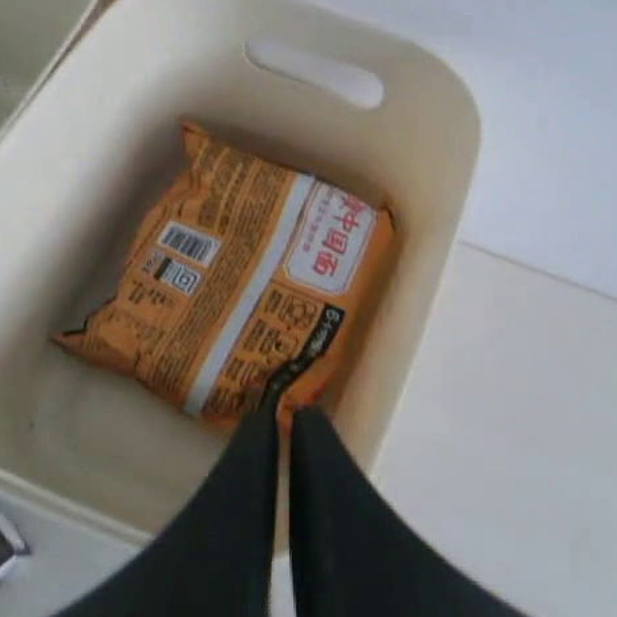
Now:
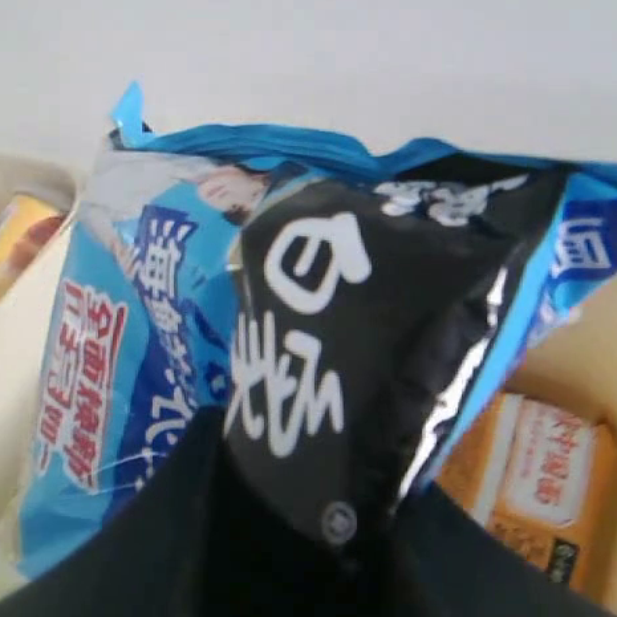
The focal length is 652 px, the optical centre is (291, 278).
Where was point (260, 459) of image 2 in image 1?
moved
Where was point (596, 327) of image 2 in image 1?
[397, 110]
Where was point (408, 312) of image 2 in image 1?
moved
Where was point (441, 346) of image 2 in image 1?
moved
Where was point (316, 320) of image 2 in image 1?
moved
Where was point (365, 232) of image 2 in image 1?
moved
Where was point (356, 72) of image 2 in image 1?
out of view
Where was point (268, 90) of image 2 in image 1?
out of view
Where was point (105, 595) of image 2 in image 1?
on the gripper
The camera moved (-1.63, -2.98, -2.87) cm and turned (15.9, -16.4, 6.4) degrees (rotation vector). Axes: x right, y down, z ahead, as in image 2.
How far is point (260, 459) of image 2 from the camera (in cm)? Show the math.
In image 1: it moved, so can't triangulate
Depth ≈ 8.3 cm
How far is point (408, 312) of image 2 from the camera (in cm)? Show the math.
In image 1: it moved, so can't triangulate
Depth ≈ 7.6 cm
